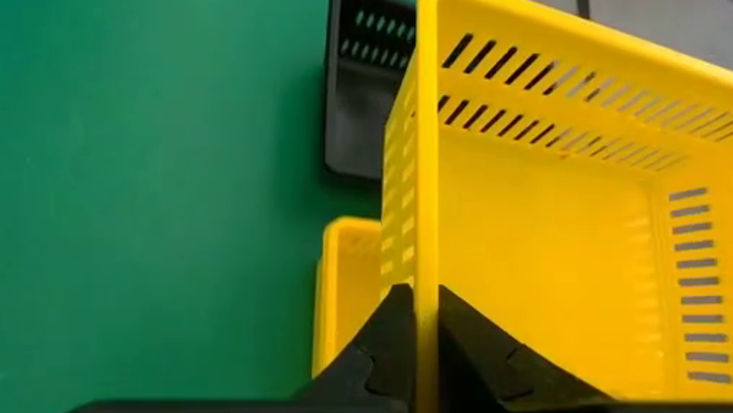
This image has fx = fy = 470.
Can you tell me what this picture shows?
A dark gripper is at the rim of an empty yellow plastic basket, with another yellow basket and a black one nearby on a green surface.
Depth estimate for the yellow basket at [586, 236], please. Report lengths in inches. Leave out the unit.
7.0
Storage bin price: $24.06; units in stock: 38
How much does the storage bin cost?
The storage bin costs $24.06.
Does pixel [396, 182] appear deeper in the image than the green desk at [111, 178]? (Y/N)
N
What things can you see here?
Yellow baskets, a black basket, dark gripper fingers, a green surface
